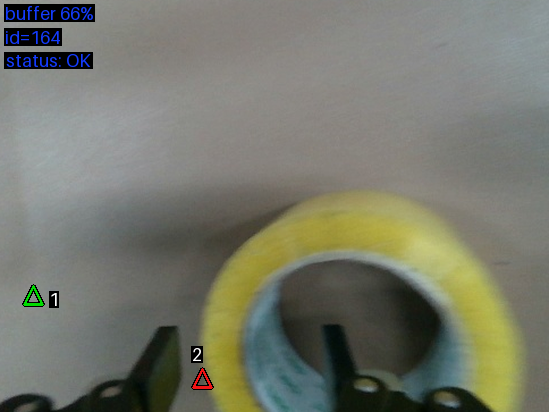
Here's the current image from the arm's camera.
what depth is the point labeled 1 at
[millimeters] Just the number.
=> 246
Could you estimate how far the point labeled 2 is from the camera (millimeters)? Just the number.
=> 229
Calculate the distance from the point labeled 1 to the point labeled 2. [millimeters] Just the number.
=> 106
